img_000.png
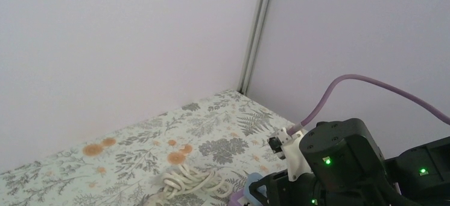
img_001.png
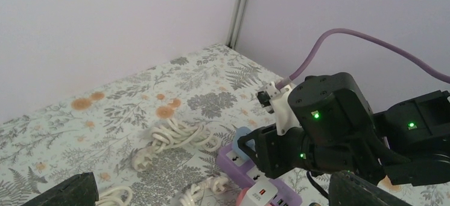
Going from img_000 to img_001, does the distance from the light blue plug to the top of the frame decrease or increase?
decrease

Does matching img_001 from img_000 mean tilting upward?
no

